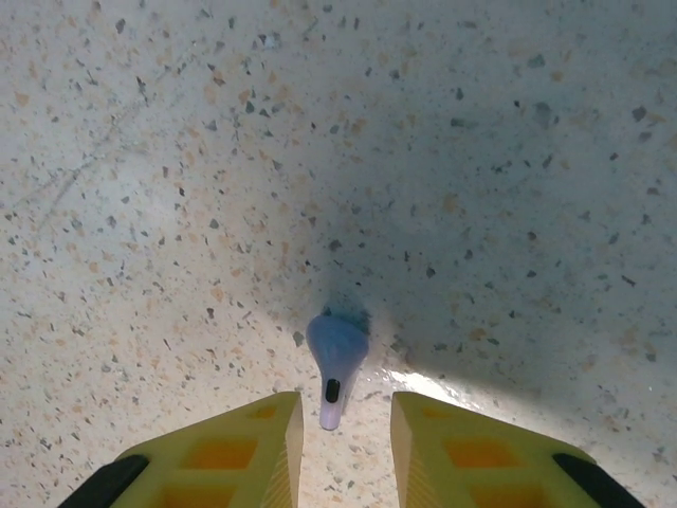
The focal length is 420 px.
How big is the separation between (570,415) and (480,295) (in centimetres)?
3.5

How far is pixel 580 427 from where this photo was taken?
0.096m

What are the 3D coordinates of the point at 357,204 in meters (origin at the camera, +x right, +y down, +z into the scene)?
(0.004, -0.013, 0.100)

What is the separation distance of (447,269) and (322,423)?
0.180 feet

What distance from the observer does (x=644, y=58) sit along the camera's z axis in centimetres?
7.7

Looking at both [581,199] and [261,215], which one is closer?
[581,199]

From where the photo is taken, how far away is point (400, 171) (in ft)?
0.312

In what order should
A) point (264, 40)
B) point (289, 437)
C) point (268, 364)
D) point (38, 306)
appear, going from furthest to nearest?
point (38, 306) → point (268, 364) → point (264, 40) → point (289, 437)

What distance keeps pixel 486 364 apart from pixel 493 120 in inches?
2.21

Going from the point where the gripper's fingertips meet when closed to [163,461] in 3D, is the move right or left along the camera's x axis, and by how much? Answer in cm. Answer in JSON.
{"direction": "left", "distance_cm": 2.8}

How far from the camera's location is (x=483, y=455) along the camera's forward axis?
0.071m

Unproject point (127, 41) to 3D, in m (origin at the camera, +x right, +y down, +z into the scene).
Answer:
(-0.056, -0.057, 0.108)

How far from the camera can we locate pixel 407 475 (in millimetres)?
73

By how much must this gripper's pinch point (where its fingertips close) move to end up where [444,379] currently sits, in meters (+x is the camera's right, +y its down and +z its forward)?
(0.025, -0.004, 0.011)

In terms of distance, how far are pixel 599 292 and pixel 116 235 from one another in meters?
0.129

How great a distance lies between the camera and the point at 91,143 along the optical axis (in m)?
0.120

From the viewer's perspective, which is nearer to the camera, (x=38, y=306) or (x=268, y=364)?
(x=268, y=364)

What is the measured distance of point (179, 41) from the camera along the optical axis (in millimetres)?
104

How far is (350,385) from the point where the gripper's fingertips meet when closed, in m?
0.019

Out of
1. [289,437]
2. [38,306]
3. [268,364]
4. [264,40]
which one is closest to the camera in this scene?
[289,437]

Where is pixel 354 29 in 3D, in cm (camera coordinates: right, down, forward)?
(0.3, -5.1, 9.1)

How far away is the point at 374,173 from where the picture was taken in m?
0.097

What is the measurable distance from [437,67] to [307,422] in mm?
98

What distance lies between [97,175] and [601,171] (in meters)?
0.131

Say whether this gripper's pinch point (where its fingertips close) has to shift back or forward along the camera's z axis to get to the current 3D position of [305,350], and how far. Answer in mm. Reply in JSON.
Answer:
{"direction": "forward", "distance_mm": 21}

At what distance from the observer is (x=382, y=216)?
0.099 metres

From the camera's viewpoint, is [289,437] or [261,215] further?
[261,215]
